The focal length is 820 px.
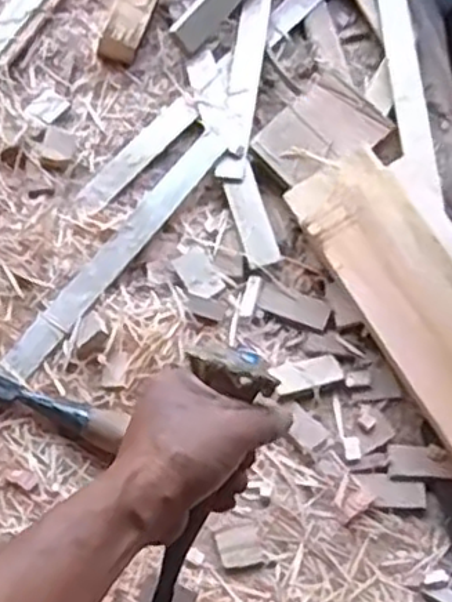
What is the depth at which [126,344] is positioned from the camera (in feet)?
2.546

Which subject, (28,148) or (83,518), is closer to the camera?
(83,518)

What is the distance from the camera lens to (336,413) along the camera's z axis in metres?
0.787

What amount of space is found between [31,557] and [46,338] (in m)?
0.428

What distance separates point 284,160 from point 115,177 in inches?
6.92

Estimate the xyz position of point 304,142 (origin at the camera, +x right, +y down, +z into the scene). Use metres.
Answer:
(0.077, -0.158, 0.875)

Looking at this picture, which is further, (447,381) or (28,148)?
(28,148)

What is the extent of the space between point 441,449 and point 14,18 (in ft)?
2.130

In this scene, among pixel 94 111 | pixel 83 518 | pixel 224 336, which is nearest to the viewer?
pixel 83 518

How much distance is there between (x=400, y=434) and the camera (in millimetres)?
781

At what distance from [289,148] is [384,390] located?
0.882 feet

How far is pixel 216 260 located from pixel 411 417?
242mm

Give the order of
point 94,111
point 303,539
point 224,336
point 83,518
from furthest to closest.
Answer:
point 94,111 → point 224,336 → point 303,539 → point 83,518

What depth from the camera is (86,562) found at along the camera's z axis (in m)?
0.383

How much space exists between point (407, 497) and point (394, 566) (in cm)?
6.4

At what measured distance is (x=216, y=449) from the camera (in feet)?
1.500

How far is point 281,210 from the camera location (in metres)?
0.870

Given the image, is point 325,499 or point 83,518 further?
point 325,499

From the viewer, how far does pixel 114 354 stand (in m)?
0.771

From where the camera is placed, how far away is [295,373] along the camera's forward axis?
0.792 m

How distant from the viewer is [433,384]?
2.499 ft

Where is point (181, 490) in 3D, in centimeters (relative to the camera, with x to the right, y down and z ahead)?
(-2.4, 10.5, 44.2)

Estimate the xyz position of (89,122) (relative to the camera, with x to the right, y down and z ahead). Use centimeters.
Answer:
(-15.1, -19.3, 90.8)
